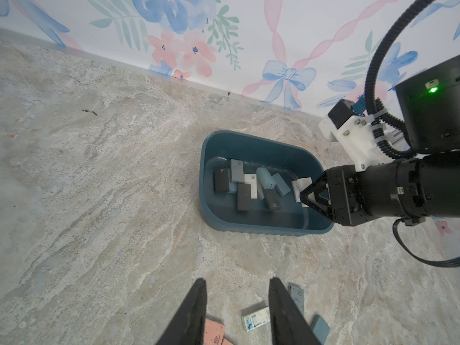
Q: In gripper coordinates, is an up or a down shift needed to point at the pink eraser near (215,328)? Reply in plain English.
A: For pointing at the pink eraser near (215,328), the required vertical shift in the gripper's own frame is down.
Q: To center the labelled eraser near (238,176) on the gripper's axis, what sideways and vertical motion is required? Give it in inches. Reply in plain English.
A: The in-plane displacement from the gripper axis to the labelled eraser near (238,176) amounts to 0.1 inches to the left and 3.0 inches down.
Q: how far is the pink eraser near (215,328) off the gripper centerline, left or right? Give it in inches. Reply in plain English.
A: The lateral offset of the pink eraser near (215,328) from the gripper fingertips is 1.2 inches to the left.
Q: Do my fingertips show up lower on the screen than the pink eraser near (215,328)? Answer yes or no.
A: No.
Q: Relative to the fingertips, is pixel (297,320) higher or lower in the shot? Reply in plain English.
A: Pixel (297,320) is lower in the shot.
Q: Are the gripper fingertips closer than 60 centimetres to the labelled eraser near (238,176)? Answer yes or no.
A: Yes
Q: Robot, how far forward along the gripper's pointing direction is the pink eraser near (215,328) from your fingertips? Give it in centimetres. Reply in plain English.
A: Depth-wise, along the approach, the pink eraser near (215,328) lies in front of the fingers by 7.7 centimetres.
